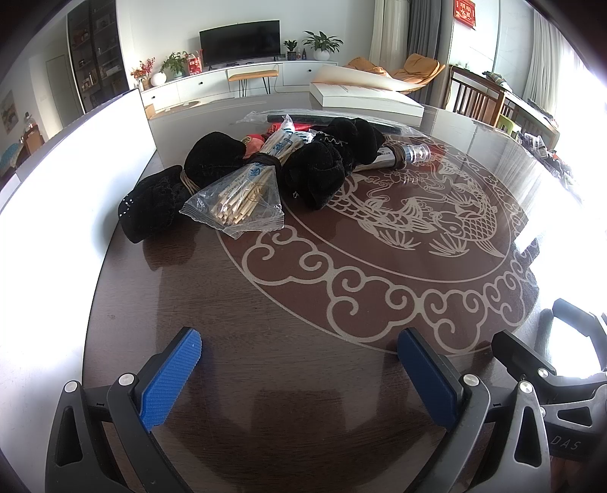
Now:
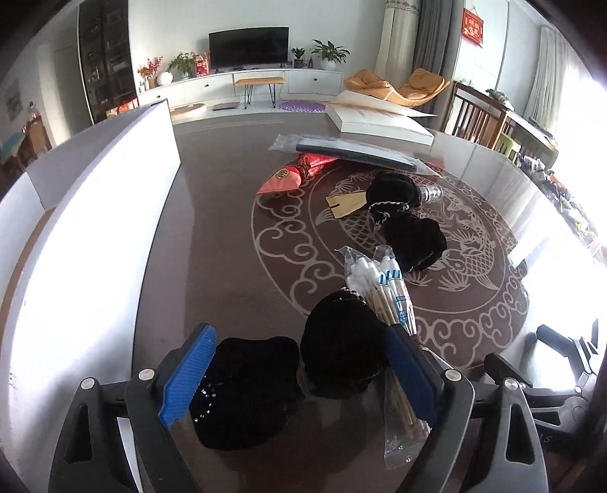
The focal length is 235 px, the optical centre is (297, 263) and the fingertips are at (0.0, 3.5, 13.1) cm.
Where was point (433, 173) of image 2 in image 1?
[419, 135]
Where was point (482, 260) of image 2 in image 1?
[483, 225]
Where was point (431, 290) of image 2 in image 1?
[419, 255]
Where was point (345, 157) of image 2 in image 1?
[319, 123]
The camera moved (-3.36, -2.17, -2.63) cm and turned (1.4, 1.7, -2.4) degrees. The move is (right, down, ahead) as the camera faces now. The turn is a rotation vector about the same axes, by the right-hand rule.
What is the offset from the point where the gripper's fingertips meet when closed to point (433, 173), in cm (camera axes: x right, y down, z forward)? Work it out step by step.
In image 1: (419, 135)
Lens distortion: too large to triangulate
Depth: about 25.4 cm
Right of the camera: about 17.7 cm
Down from the camera: about -11.8 cm
From the fingertips = (right, down, depth) - fingertips = (17.7, -11.8, 25.4) - (0.0, 3.5, 13.1) = (17.7, -15.3, 12.3) cm
Would the fingertips close on that exact spot? no
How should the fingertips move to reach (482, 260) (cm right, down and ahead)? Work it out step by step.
In image 1: (483, 225)
Lens distortion: too large to triangulate
Depth: about 20.2 cm
Right of the camera: about 20.7 cm
Down from the camera: about -0.3 cm
From the fingertips = (right, down, depth) - fingertips = (20.7, -0.3, 20.2) - (0.0, 3.5, 13.1) = (20.7, -3.8, 7.1) cm
Would the fingertips close on that exact spot? no
